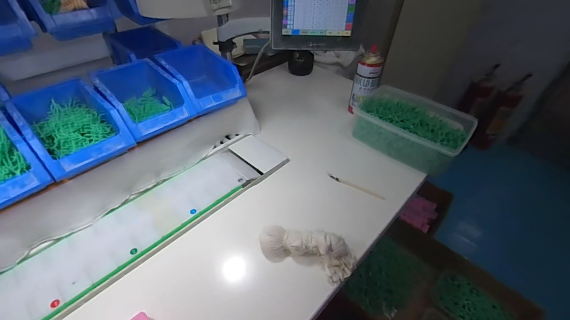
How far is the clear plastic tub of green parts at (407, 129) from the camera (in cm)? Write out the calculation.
Edges: (357, 105), (461, 151)
True span across the line of sight ≈ 28.4 cm
Span in pixels = √((461 − 357)² + (151 − 105)²) = 114 px
Focal length ≈ 290 px
Depth = focal length × true span ÷ span in pixels = 290 × 28.4 ÷ 114 = 72.2 cm
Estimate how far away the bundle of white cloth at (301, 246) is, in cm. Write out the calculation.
Edges: (261, 231), (354, 267)
True span across the line of sight ≈ 16.6 cm
Span in pixels = √((354 − 261)² + (267 − 231)²) = 100 px
Depth = focal length × true span ÷ span in pixels = 290 × 16.6 ÷ 100 = 48.1 cm
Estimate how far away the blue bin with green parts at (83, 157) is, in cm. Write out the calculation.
Edges: (2, 98), (135, 144)
True span across the line of sight ≈ 23.8 cm
Span in pixels = √((135 − 2)² + (144 − 98)²) = 141 px
Depth = focal length × true span ÷ span in pixels = 290 × 23.8 ÷ 141 = 49.0 cm
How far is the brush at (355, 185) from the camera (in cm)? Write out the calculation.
Edges: (327, 174), (384, 200)
True span across the line of sight ≈ 13.4 cm
Span in pixels = √((384 − 327)² + (200 − 174)²) = 63 px
Depth = focal length × true span ÷ span in pixels = 290 × 13.4 ÷ 63 = 61.7 cm
